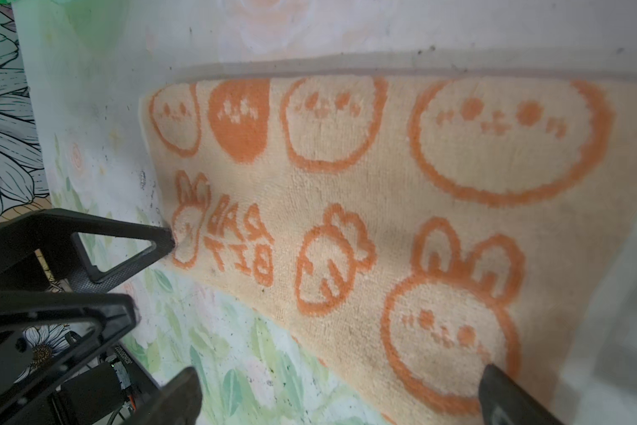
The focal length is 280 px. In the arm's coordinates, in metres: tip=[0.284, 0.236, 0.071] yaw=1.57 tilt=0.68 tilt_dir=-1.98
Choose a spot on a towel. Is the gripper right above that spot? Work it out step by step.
Towel: at (380, 215)
Spot straight below the gripper: (388, 326)
Gap right in the image ≈ -0.004 m
Gap up in the image ≈ 0.046 m
Image right, in the arm's axes = (cos(yaw), sin(yaw)) = (cos(1.57), sin(1.57)) = (0.001, 1.000)
Image up, in the arm's axes = (-sin(yaw), cos(yaw)) = (-1.000, 0.001)
Move = gap right × image right + gap up × image up = -0.004 × (0.001, 1.000) + 0.046 × (-1.000, 0.001) = (-0.046, -0.004) m
Target = tip + move = (0.284, 0.236) + (-0.046, -0.004) = (0.238, 0.232) m
Length of the move = √((-0.046)² + (-0.004)²) = 0.046 m
Lined up (within 0.02 m)? 0.046 ≥ 0.02, so no
